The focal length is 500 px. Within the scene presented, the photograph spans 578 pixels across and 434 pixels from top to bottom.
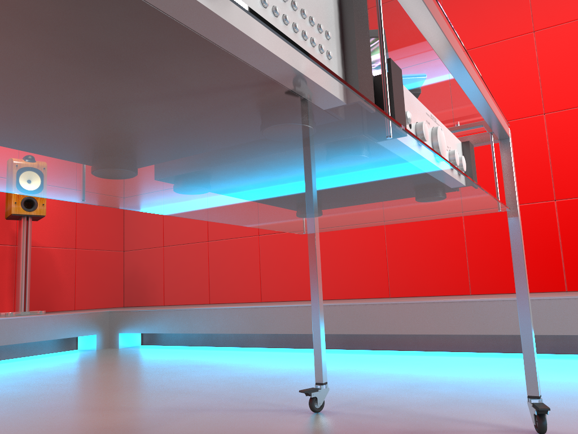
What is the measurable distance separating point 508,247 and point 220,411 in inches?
82.7

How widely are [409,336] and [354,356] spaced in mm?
318

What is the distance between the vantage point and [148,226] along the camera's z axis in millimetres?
4432

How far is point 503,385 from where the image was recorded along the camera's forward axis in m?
1.58

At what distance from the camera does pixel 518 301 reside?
1.12m

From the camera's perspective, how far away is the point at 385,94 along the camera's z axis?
0.52m

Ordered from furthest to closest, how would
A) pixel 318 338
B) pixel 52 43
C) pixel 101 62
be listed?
pixel 318 338
pixel 101 62
pixel 52 43

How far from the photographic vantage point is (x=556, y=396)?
1.39 metres

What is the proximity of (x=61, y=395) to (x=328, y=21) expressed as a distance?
5.70 feet

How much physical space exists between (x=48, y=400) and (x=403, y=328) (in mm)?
1497

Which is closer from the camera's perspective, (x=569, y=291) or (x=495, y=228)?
(x=569, y=291)

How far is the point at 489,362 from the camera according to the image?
2033 mm

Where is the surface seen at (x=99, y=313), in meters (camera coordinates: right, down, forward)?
(-1.27, 0.65, 3.34)

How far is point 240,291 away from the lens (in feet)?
12.6

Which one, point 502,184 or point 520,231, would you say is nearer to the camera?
point 520,231

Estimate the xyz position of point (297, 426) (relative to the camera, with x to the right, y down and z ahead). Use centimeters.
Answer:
(2, 51, 121)

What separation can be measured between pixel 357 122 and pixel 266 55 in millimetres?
161

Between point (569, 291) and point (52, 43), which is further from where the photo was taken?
point (569, 291)

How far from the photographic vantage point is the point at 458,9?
10.4ft

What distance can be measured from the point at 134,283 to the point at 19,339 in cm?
160

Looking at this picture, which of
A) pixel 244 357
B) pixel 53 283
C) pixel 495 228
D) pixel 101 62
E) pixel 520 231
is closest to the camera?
pixel 101 62

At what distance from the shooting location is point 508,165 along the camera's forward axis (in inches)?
45.5

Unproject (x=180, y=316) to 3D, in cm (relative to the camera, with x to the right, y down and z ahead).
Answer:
(-66, 61, 306)
